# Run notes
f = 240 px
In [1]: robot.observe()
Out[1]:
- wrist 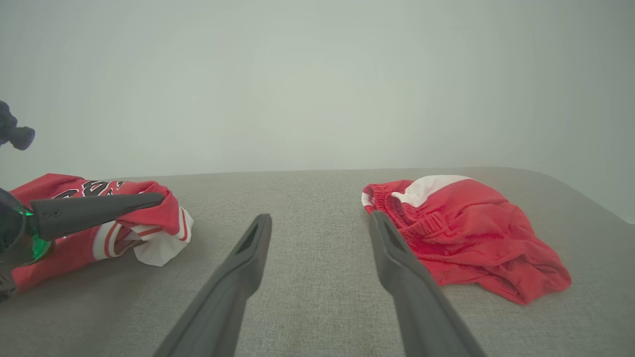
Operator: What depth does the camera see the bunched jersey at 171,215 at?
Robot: about 21.1cm
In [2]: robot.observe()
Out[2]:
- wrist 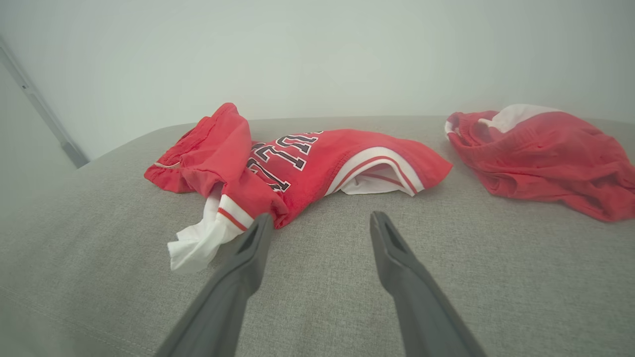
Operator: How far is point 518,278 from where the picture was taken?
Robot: about 17.9cm
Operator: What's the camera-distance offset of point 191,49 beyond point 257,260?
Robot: about 65.0cm
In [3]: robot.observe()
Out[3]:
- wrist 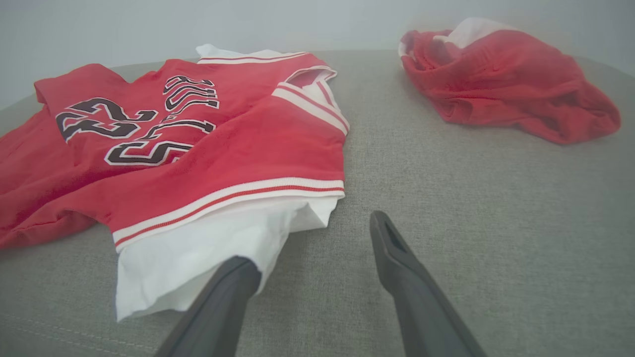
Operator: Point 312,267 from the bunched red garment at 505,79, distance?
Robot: about 20.3cm
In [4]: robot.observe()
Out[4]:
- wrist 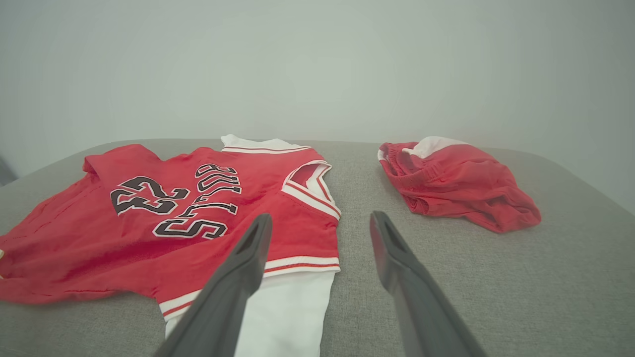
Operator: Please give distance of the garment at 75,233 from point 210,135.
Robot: about 57.8cm
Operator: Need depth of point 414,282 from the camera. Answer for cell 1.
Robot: about 7.2cm
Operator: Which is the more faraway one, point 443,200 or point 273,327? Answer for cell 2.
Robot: point 443,200
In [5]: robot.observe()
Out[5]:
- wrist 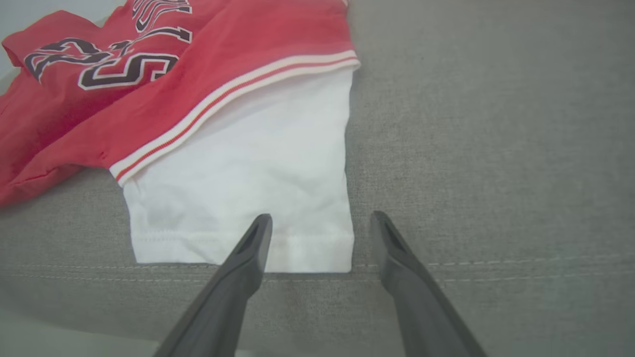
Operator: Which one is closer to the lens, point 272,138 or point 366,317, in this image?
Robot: point 366,317
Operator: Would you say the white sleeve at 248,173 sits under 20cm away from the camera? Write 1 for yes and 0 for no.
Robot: 1
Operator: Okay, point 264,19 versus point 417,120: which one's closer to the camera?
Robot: point 417,120
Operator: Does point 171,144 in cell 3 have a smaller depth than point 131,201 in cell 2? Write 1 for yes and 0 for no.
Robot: 1
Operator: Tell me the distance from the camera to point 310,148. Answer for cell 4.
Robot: about 44.3cm
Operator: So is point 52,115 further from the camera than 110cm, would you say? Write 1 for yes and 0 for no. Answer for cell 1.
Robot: 0
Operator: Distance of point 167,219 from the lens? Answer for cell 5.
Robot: about 13.1cm
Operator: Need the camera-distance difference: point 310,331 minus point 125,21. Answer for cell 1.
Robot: about -35.4cm
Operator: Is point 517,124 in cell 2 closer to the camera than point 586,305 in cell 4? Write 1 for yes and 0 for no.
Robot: 0
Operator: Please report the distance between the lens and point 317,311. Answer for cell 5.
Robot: about 11.3cm
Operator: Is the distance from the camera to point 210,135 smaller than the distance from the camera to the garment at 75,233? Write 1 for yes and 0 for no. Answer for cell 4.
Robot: 0
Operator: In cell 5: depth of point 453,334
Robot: about 5.6cm
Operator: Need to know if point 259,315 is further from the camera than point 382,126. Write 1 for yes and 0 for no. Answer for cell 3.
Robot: 0
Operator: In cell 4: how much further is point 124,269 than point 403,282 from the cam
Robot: about 14.9cm
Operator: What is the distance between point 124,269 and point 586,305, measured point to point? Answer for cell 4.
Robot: about 41.8cm
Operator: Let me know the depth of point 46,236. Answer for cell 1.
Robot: about 14.8cm
